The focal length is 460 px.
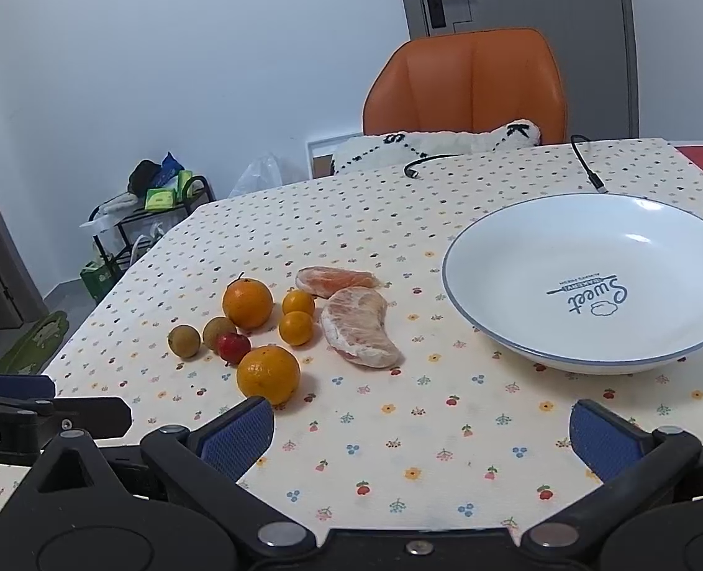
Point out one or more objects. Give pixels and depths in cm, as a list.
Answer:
- plate (469,278): 30.3 cm

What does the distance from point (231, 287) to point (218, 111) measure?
1721 mm

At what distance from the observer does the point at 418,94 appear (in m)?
1.00

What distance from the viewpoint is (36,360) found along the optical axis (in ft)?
6.50

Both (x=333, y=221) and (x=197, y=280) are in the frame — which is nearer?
(x=197, y=280)

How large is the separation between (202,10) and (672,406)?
202.1 cm

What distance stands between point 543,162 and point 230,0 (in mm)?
1629

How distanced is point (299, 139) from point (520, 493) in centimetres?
183.9

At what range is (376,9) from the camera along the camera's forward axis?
1.53 metres

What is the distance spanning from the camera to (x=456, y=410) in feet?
0.80

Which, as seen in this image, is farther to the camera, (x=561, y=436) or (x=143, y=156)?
(x=143, y=156)

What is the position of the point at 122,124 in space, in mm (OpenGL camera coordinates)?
(-1110, 751, -1919)

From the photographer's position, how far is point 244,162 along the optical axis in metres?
1.95

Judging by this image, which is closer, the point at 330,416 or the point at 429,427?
the point at 429,427

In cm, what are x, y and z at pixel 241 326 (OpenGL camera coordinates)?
(-8.7, -3.2, -35.8)

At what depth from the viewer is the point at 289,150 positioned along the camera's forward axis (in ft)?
6.20

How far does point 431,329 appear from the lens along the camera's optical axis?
31.1cm

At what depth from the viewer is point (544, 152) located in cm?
55.9
